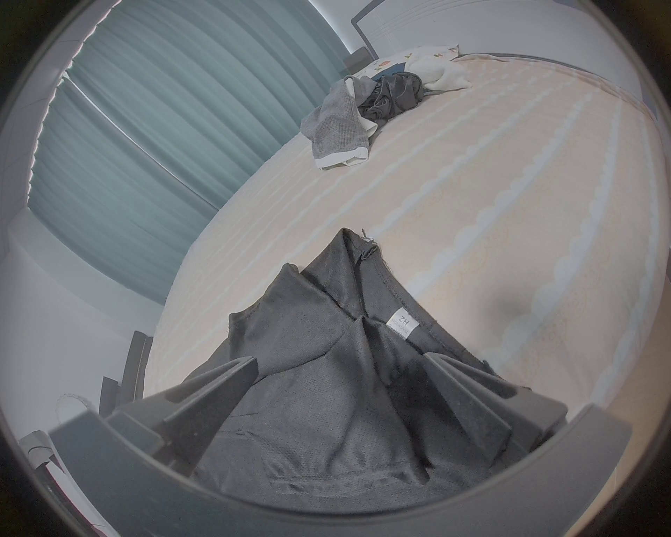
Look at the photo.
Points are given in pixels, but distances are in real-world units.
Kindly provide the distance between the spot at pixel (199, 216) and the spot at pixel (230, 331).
1728mm
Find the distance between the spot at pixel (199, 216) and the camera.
1402mm
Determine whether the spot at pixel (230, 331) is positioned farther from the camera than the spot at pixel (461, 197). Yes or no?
Yes
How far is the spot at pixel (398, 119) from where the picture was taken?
315mm
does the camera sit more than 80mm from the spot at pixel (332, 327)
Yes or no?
Yes
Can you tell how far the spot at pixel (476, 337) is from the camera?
95mm
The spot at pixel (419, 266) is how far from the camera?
144mm
